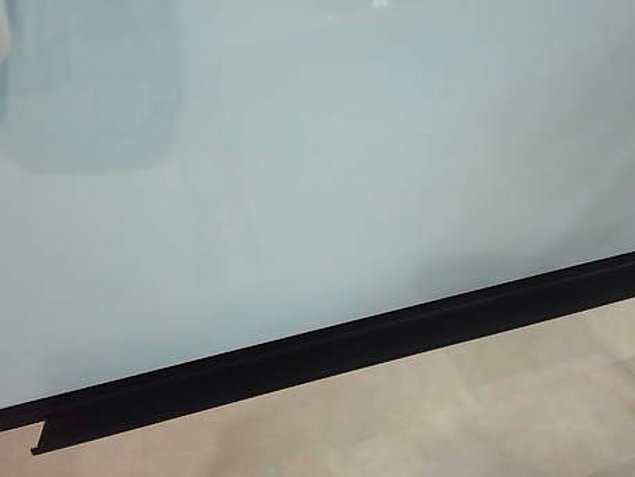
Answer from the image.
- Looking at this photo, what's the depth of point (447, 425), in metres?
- About 0.33 m.
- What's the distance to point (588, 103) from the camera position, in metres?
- About 0.35 m.
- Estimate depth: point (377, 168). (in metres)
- About 0.34 m.
